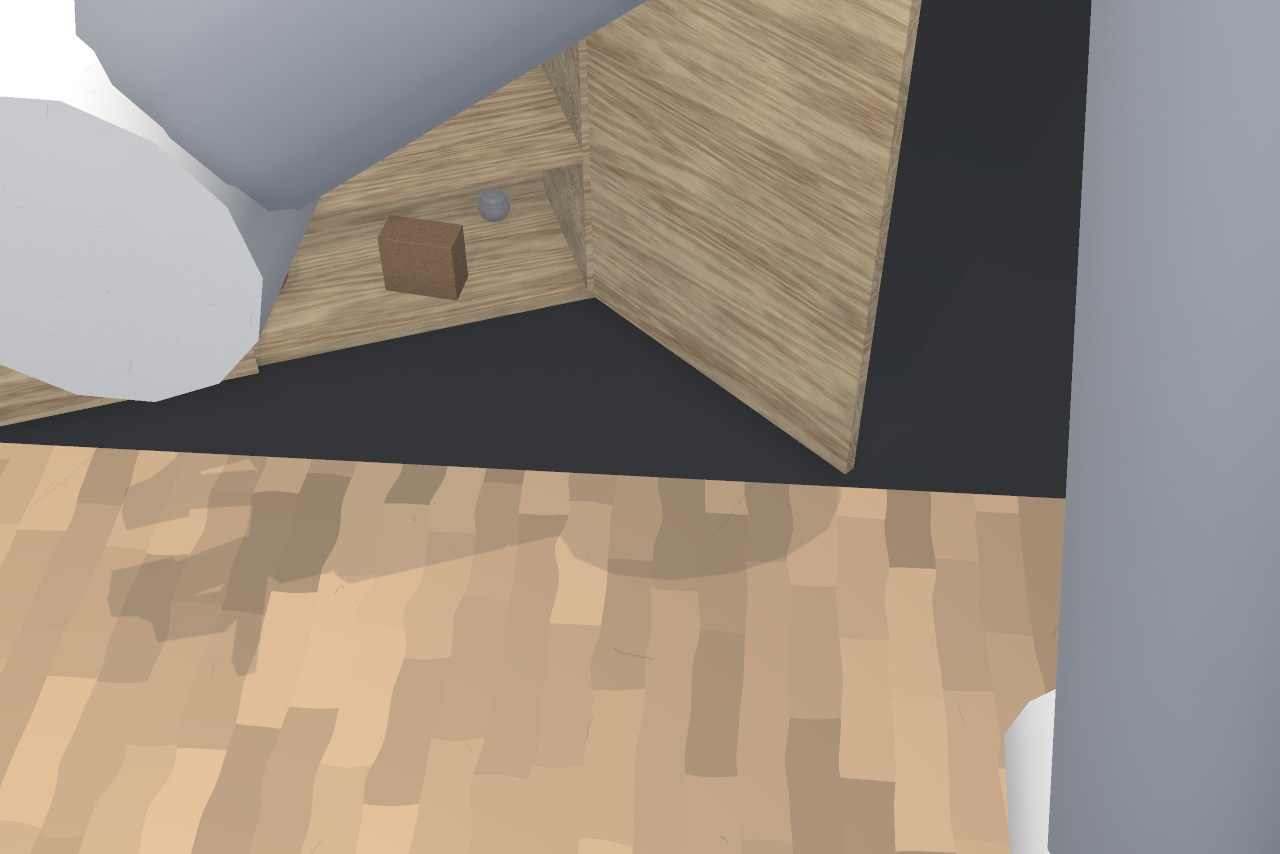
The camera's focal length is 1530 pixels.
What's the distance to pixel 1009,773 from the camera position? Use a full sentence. The distance from the camera to pixel 1009,773 comes out to 0.480 m.
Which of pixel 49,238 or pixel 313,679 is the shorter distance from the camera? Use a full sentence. Of pixel 313,679 and pixel 49,238, the one nearer the lens is pixel 49,238.
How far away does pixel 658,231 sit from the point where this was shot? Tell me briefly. In camera coordinates, pixel 658,231 has a depth of 1.707 m.
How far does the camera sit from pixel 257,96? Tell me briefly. From the lens, pixel 257,96 is about 0.303 m away.
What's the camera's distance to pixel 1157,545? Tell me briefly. The range from the camera to pixel 1157,545 is 0.305 m.
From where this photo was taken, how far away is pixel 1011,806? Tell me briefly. Along the camera's viewing axis, pixel 1011,806 is 0.471 m out.
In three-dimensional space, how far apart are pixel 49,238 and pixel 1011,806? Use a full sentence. Pixel 1011,806 lies at a distance from pixel 49,238 of about 0.321 m.
